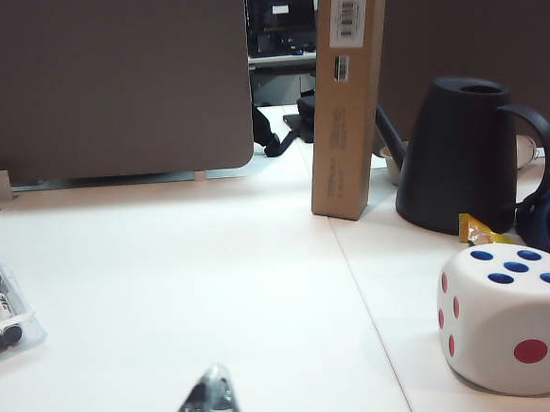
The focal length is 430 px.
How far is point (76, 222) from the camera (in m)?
0.64
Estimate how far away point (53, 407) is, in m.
0.32
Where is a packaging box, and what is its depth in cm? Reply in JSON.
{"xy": [351, 17], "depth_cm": 49.8}
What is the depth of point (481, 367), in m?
0.30
